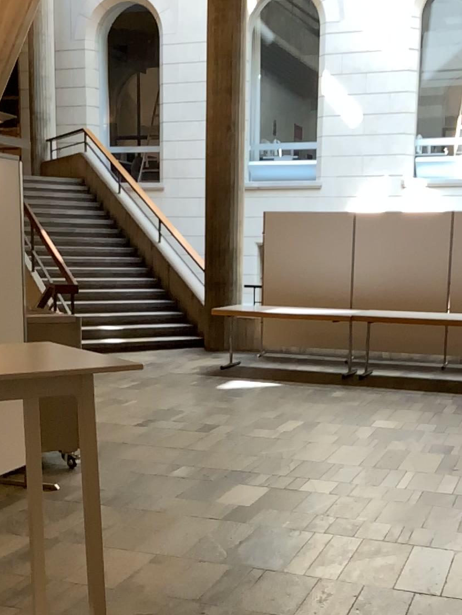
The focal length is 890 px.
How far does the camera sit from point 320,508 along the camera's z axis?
4.82m

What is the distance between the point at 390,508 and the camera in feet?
15.9

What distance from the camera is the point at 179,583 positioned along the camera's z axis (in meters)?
3.81

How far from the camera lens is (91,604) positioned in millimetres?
2557

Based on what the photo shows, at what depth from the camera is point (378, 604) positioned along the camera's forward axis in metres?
3.62
